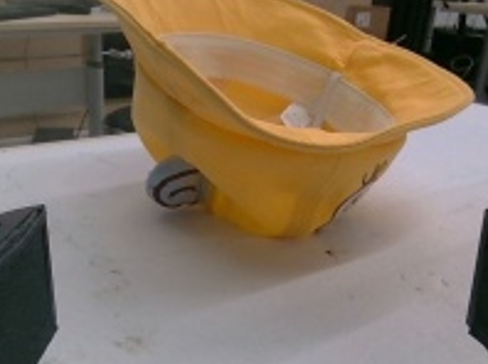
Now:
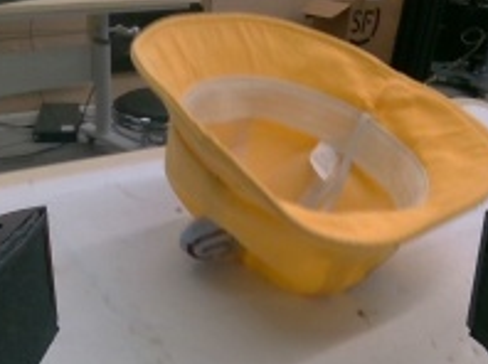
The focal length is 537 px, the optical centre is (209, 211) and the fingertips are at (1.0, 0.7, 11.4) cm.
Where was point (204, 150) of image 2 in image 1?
[160, 64]
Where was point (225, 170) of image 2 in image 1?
[183, 84]
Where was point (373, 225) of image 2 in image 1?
[337, 136]
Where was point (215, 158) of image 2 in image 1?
[170, 69]
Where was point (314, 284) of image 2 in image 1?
[281, 221]
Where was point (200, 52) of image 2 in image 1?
[169, 7]
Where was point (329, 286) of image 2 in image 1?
[296, 224]
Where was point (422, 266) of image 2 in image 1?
[396, 218]
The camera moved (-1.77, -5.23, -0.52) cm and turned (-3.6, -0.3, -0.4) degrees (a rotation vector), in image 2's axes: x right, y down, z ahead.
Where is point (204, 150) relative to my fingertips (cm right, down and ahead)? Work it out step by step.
Match in image 1: (160, 64)
Lens distortion: small
With the camera's turn undone = (160, 64) rotated by (3.6, 0.3, 0.4) degrees = (163, 27)
Parallax in y = 27 - 150 = -123 px
Pixels from centre = 27 - 211 = -184 px
Depth = (focal length * move down - pixels from centre * move ahead) / parallax = (537 * (-5.23) - (-184) * (-0.52)) / (-123) = (-2808.51 - 95.68) / (-123) = -2904.19 / (-123) = 23.6 cm
Right of the camera = (x - centre x) * depth / focal length = (204 - 209) * 23.6 / 537 = -0.2 cm
Down from the camera = (y - centre y) * depth / focal length = (150 - 211) * 23.6 / 537 = -2.7 cm
Offset = (right, down, depth) - fingertips = (-0.2, -2.7, 23.6) - (1.0, 0.7, 11.4) = (-1.2, -3.4, 12.2) cm
Between the fingers? no
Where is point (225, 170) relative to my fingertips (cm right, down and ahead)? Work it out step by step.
Match in image 1: (183, 84)
Lens distortion: small
With the camera's turn undone = (183, 84) rotated by (3.6, 0.3, 0.4) degrees = (186, 48)
Parallax in y = 48 - 170 = -122 px
Pixels from centre = 48 - 211 = -163 px
Depth = (focal length * move down - pixels from centre * move ahead) / parallax = (537 * (-5.23) - (-163) * (-0.52)) / (-122) = (-2808.51 - 84.76) / (-122) = -2893.27 / (-122) = 23.7 cm
Right of the camera = (x - centre x) * depth / focal length = (225 - 209) * 23.7 / 537 = 0.7 cm
Down from the camera = (y - centre y) * depth / focal length = (170 - 211) * 23.7 / 537 = -1.8 cm
Offset = (right, down, depth) - fingertips = (0.7, -1.8, 23.7) - (1.0, 0.7, 11.4) = (-0.3, -2.5, 12.3) cm
Between the fingers? no
